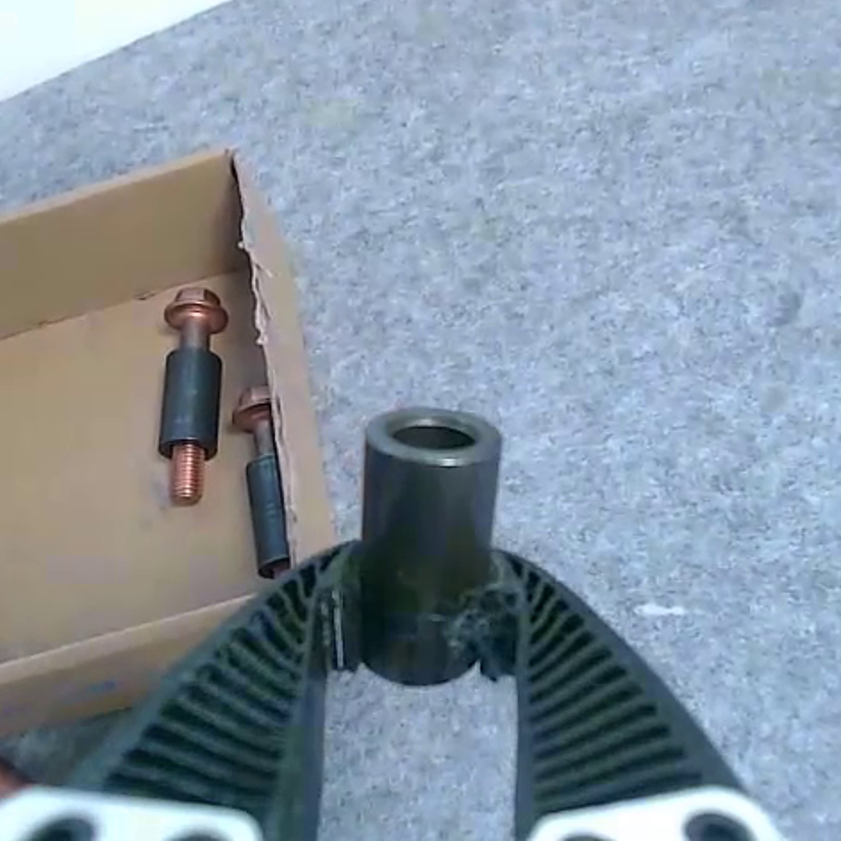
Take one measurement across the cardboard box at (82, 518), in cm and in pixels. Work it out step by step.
Physical size ≈ 15.7 cm
Opposite edges: (30, 207), (115, 707)
Size in the image = √((115 − 30)² + (707 − 207)²) = 507 px
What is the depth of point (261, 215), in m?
0.263
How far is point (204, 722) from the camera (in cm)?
8.4
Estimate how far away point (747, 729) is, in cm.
20.4
